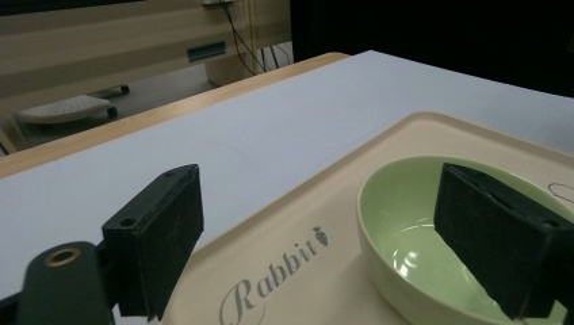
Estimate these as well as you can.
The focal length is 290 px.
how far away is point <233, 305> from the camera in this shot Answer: 19.1 centimetres
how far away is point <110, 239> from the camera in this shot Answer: 6.0 centimetres
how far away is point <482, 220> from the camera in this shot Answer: 7.7 centimetres
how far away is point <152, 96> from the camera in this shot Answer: 180.1 centimetres
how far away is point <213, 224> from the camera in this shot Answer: 25.0 centimetres
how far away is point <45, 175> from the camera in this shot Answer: 30.6 centimetres
